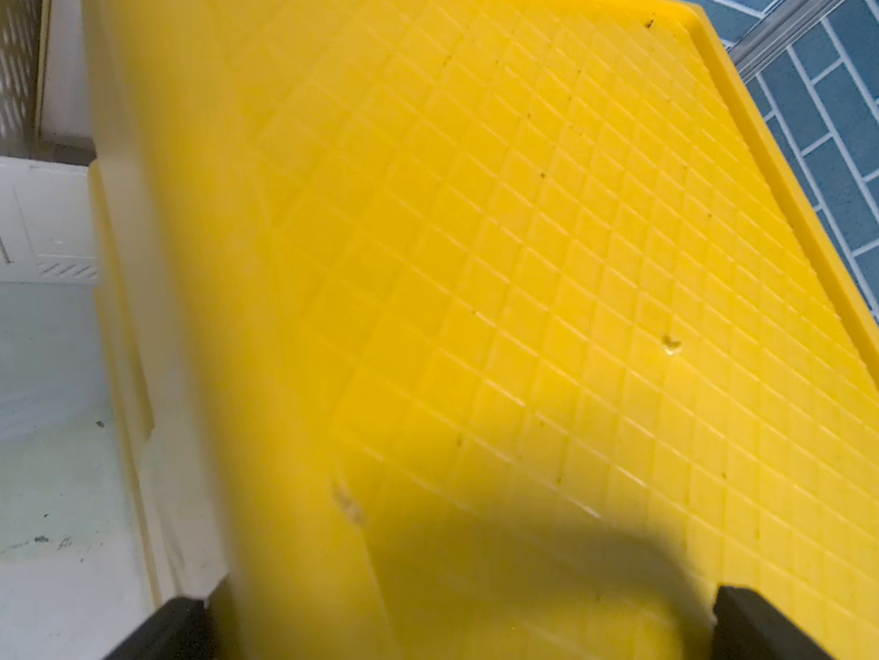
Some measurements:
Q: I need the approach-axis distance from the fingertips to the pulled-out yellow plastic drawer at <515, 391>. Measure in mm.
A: 14 mm
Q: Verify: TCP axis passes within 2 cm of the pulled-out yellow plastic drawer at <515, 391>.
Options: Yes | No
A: No
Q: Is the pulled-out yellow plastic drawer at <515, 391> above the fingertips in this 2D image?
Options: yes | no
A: yes
